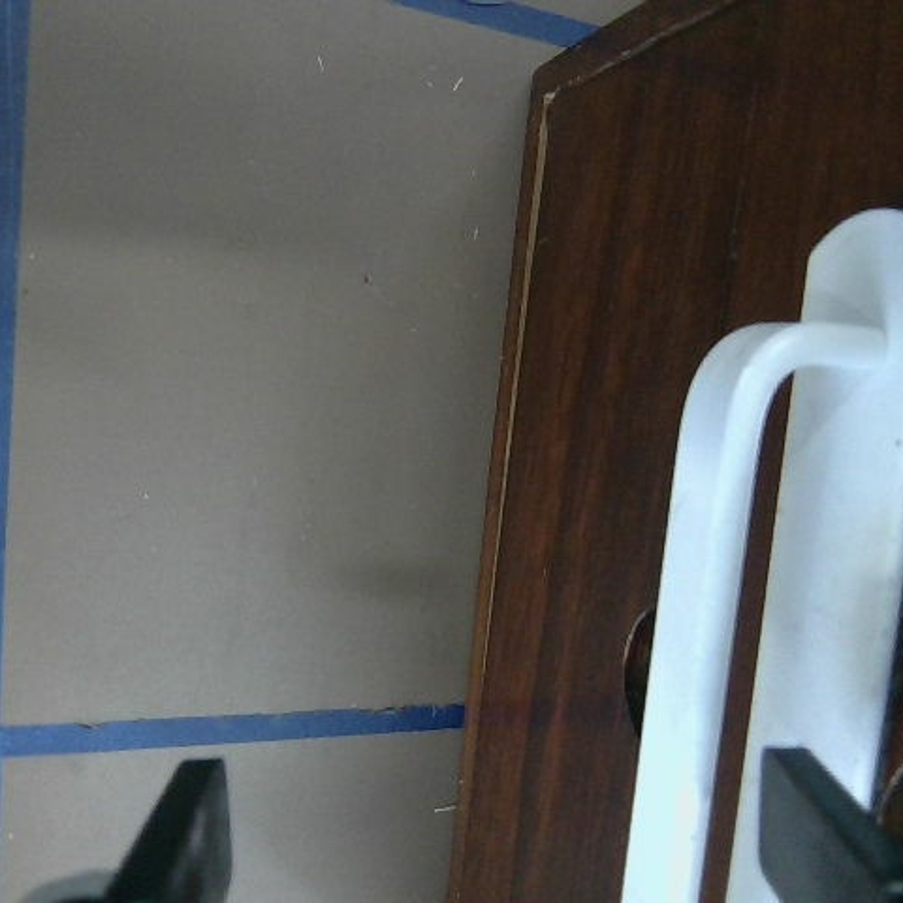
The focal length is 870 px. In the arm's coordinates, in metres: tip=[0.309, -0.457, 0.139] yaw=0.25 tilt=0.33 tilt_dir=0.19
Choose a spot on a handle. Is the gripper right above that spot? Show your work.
Handle: pixel (860, 347)
Spot straight below the gripper: (323, 581)
Offset right in the image ≈ 0.059 m
Offset up in the image ≈ 0.077 m
Image right, in the arm's axes = (cos(yaw), sin(yaw)) = (cos(0.25), sin(0.25)) = (0.969, 0.247)
Image up, in the arm's axes = (-sin(yaw), cos(yaw)) = (-0.247, 0.969)
Move = offset right * image right + offset up * image up = 0.059 * (0.969, 0.247) + 0.077 * (-0.247, 0.969) = (0.038, 0.089) m
Target = tip + move = (0.309, -0.457) + (0.038, 0.089) = (0.347, -0.368) m
Length of the move = sqrt(0.038^2 + 0.089^2) = 0.097 m
Lined up (within 0.02 m)? 0.097 >= 0.02, so no
